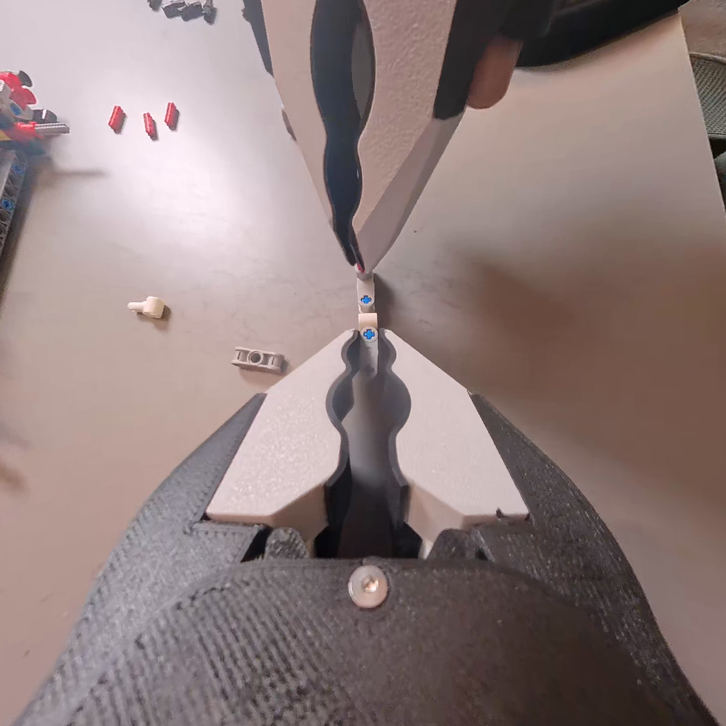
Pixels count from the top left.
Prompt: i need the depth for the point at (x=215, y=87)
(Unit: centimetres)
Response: Close to 20.9 centimetres.

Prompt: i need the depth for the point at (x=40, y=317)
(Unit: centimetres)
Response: Close to 16.8 centimetres.

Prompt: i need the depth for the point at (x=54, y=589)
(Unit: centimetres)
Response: Close to 13.2 centimetres.

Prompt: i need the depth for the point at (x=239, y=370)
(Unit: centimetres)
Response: Close to 15.5 centimetres.

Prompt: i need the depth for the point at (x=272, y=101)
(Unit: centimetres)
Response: Close to 20.4 centimetres.

